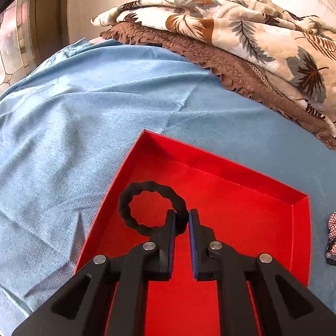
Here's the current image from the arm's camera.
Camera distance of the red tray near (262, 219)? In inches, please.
Depth: 6.6 in.
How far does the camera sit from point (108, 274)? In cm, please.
Somewhere near 6.4 cm.
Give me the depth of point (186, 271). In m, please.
About 0.130 m.
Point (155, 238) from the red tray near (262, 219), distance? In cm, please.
approx 15.0 cm
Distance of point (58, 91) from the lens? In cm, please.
24.4 cm or so.
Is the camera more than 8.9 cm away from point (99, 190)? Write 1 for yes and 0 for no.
1
